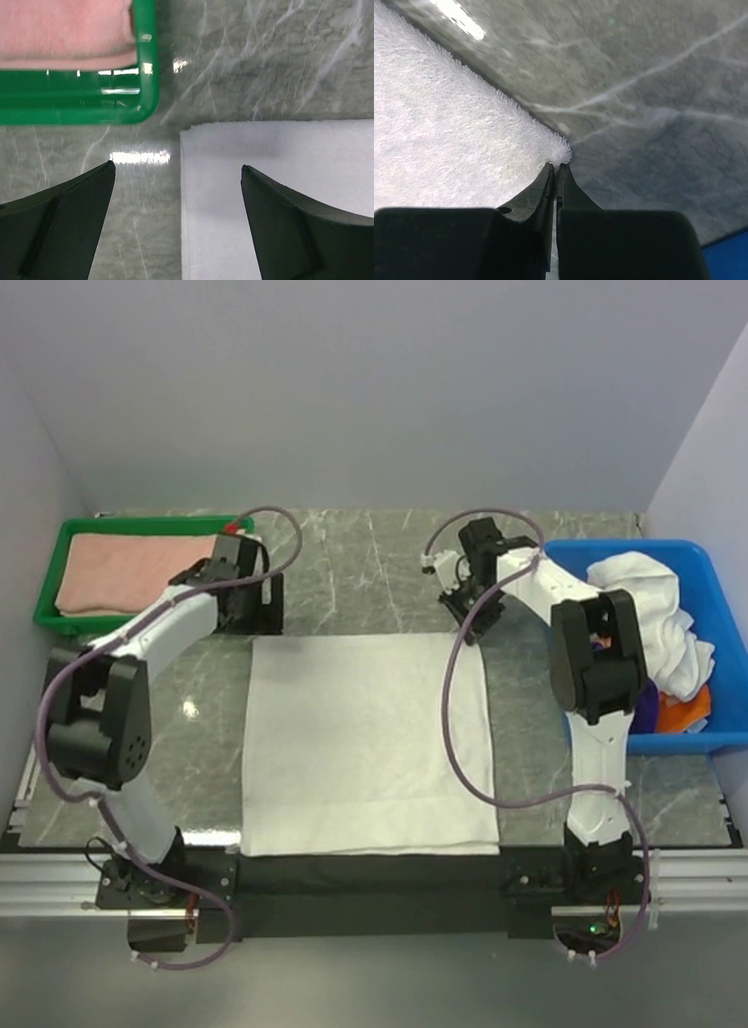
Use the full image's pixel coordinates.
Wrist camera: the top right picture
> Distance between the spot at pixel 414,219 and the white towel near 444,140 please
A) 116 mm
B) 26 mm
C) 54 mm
A
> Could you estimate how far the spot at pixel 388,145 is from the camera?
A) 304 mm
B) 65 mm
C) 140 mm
C
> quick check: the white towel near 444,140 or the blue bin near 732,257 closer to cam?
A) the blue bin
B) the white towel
B
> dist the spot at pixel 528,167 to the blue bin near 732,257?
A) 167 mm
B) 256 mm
A
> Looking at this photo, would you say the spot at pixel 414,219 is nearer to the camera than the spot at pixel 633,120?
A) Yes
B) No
A
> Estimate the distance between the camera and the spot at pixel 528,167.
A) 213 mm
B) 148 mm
B
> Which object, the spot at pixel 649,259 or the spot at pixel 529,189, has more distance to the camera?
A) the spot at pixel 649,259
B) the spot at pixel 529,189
B
